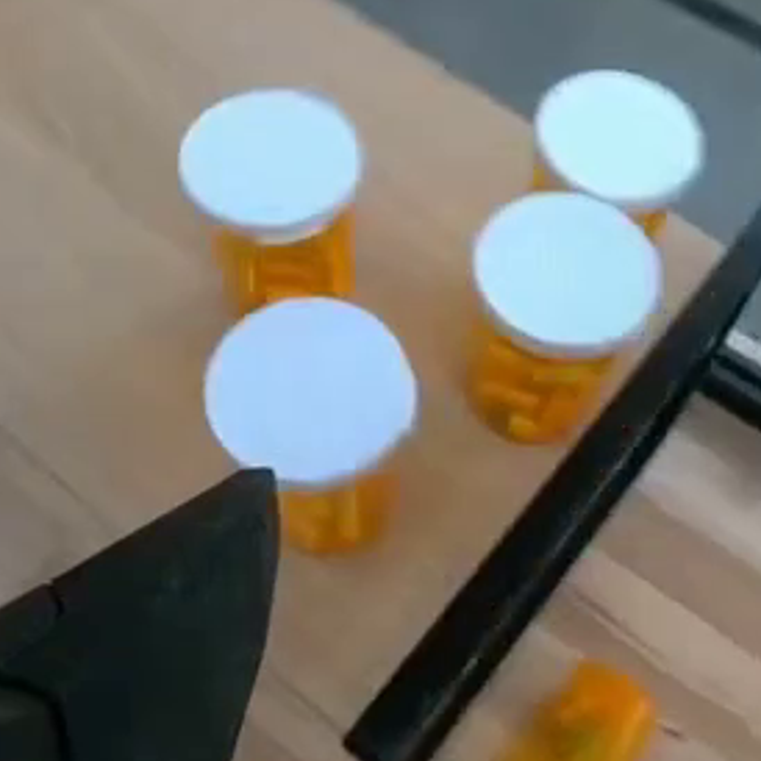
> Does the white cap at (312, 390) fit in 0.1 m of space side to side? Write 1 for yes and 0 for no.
1
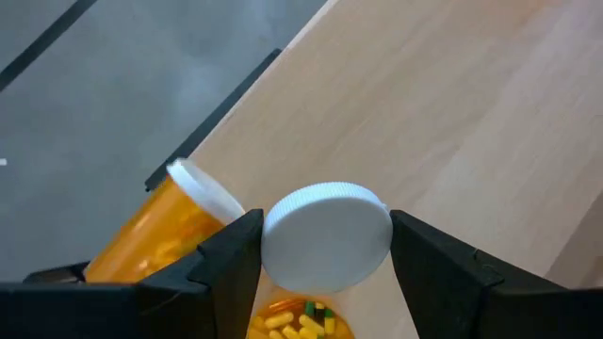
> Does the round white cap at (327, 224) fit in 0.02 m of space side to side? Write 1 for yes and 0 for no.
0
